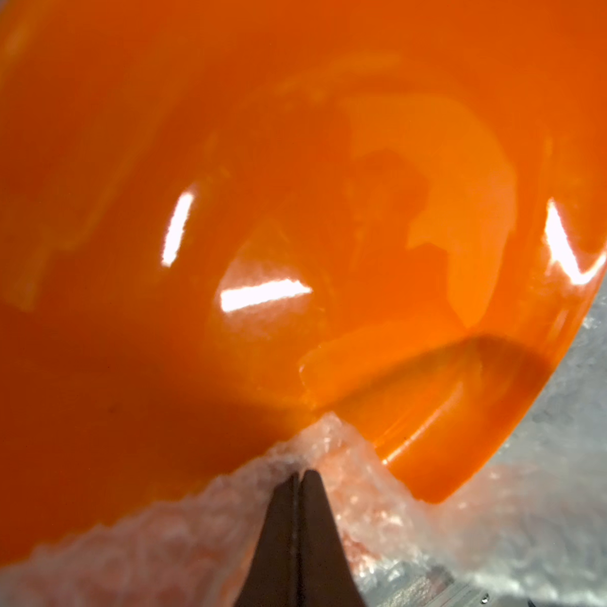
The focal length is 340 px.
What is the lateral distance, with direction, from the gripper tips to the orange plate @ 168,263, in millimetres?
left by 21 mm
